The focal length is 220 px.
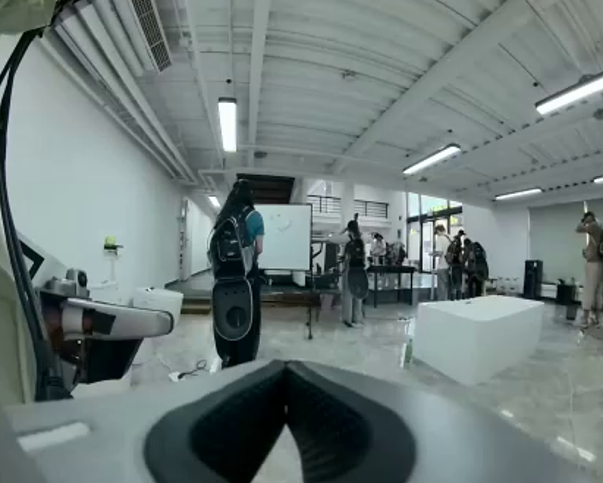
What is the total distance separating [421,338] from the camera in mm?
1997

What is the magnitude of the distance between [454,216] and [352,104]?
3.789 metres

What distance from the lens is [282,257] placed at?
2942 mm

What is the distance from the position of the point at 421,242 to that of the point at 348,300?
2.663 m

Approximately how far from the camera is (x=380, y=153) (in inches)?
151.56

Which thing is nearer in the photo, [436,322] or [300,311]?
[436,322]

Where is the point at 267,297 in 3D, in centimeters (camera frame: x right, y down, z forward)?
(-65.5, 109.1, 417.7)

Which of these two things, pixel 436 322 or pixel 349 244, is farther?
pixel 349 244

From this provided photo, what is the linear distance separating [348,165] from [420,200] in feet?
6.531

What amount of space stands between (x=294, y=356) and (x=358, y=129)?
10.611 feet

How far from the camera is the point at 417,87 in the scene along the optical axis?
2.016m

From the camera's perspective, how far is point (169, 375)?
144.9 cm

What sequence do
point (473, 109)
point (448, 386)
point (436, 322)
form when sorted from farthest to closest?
point (473, 109) → point (436, 322) → point (448, 386)

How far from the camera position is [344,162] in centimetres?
393.8

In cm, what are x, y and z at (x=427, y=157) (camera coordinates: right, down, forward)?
(202.0, -134.3, 318.2)

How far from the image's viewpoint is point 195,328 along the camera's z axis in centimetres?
263.4

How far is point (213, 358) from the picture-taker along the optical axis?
6.126ft

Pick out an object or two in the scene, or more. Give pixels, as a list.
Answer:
- ribbed white ceiling (405,24)
- white block (498,335)
